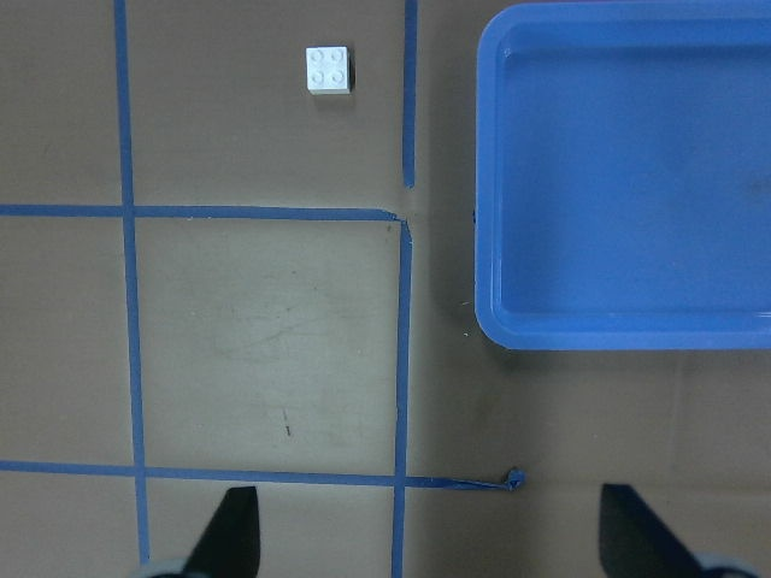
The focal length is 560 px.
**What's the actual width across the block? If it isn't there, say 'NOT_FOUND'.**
0.038 m.

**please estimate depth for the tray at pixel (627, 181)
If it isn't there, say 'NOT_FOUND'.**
0.458 m.

